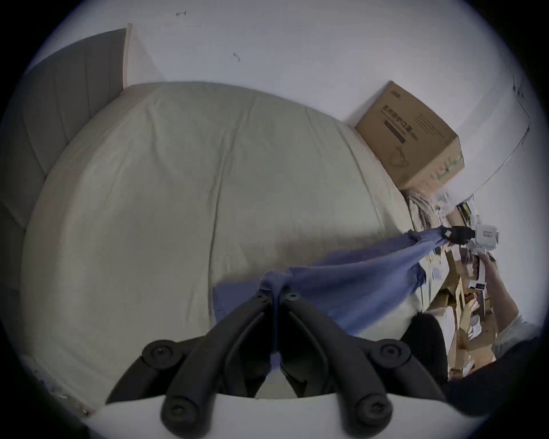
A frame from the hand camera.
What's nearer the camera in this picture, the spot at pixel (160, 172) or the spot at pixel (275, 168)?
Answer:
spot at pixel (160, 172)
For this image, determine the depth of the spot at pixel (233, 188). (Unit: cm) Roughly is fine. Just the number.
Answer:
30
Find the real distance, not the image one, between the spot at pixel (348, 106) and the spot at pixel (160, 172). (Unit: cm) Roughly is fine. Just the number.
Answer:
115
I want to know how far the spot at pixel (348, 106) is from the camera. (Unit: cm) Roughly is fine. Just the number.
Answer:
85
